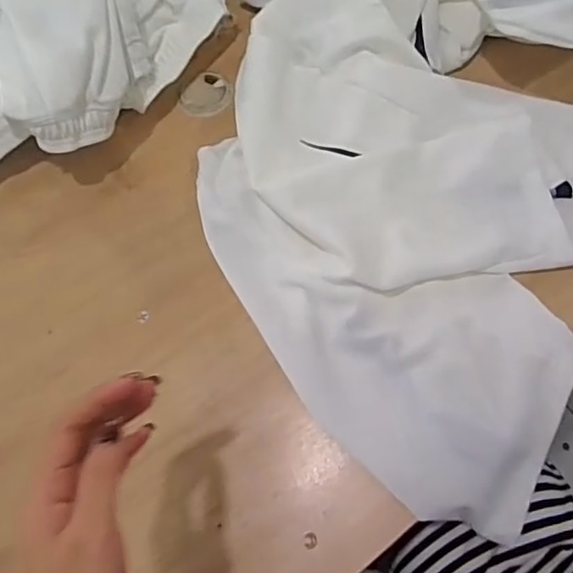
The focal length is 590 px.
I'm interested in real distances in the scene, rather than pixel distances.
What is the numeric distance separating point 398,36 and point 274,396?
1.317ft

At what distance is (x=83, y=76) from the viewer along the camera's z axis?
0.580 metres

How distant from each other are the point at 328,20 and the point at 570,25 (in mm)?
257

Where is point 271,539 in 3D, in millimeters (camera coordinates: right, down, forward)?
(-8, 207, 523)

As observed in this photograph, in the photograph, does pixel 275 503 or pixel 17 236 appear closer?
pixel 275 503

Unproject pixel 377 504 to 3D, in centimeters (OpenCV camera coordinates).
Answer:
(8.2, 18.3, 52.0)

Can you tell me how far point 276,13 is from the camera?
60.1 cm

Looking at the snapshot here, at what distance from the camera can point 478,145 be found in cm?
58.7

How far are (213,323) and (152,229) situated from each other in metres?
0.130

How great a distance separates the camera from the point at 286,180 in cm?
57.0

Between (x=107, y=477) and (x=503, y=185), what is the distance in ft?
1.468

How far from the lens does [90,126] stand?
607 mm

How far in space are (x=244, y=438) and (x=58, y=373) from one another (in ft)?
0.614

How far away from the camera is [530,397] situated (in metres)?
0.504

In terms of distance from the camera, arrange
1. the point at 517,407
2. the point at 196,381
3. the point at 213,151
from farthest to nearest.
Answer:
the point at 213,151, the point at 196,381, the point at 517,407

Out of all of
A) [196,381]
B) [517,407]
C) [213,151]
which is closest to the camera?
[517,407]

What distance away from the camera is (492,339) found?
512mm

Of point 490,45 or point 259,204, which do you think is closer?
point 259,204

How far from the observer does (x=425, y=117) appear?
596 mm

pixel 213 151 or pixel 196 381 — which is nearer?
pixel 196 381

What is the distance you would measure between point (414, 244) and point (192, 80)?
0.347m

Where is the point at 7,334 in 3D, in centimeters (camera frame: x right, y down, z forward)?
(-26.2, 4.0, 61.2)

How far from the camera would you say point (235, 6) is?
0.722 meters
